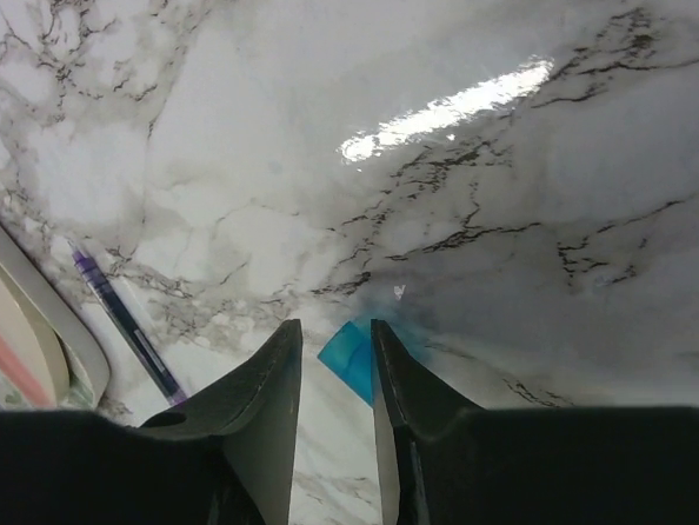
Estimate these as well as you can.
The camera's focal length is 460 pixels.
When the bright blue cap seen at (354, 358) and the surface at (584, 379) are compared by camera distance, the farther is the bright blue cap seen at (354, 358).
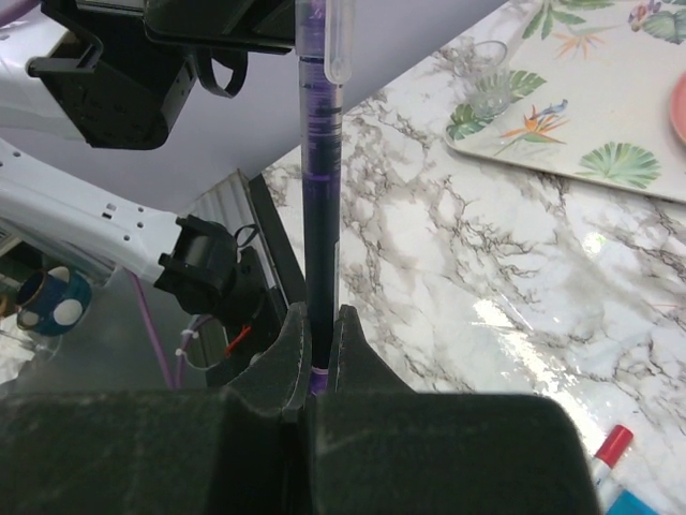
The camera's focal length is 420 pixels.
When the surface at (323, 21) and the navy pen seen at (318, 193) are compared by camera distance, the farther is the navy pen seen at (318, 193).
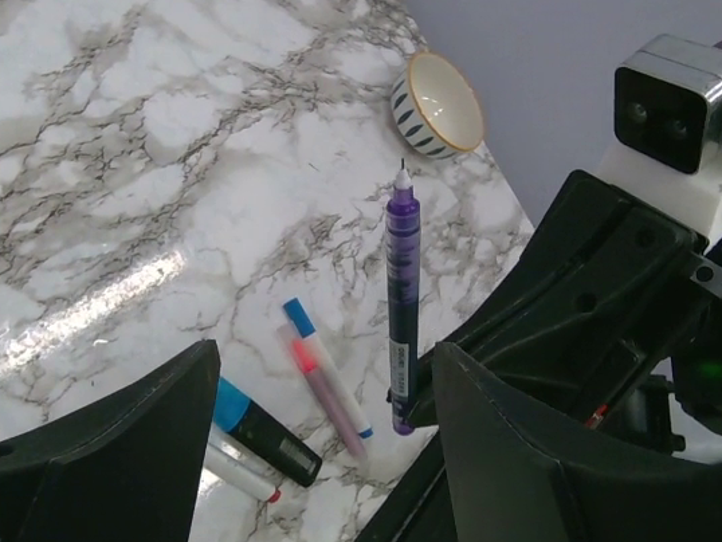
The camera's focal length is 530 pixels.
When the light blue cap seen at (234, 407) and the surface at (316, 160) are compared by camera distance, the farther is the surface at (316, 160).
